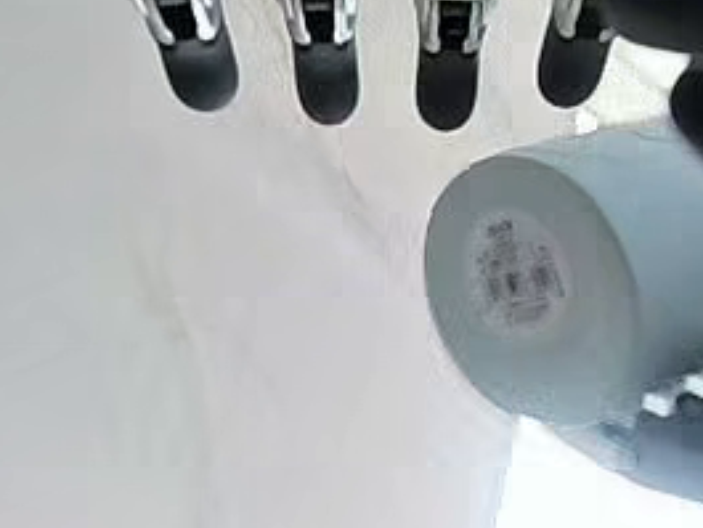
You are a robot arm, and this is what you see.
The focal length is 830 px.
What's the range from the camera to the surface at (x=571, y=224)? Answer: 8.5 inches
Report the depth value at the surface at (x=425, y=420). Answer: 26.4 inches
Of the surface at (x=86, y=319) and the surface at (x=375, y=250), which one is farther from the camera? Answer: The surface at (x=375, y=250)
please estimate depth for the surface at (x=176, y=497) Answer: 22.7 inches
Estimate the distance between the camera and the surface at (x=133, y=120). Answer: 24.4 inches
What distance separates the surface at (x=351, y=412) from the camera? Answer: 25.5 inches
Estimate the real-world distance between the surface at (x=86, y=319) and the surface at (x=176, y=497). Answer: 5.3 inches
